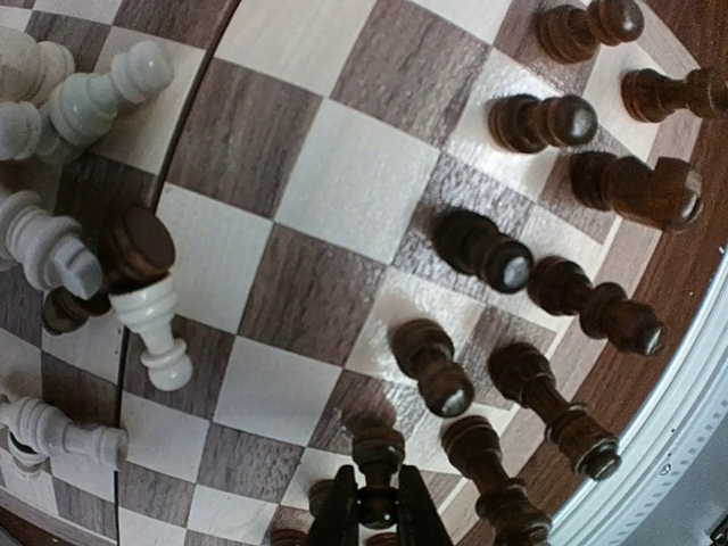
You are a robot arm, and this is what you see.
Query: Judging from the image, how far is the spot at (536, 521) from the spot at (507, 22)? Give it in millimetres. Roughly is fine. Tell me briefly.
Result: Around 123 mm, point to point.
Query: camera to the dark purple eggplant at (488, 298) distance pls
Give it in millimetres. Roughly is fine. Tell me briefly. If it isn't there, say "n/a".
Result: n/a
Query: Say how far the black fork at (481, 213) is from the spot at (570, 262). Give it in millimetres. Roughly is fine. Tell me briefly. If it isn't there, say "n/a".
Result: n/a
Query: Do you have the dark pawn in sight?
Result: Yes
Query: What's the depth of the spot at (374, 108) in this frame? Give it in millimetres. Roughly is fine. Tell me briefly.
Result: Somewhere near 80 mm.
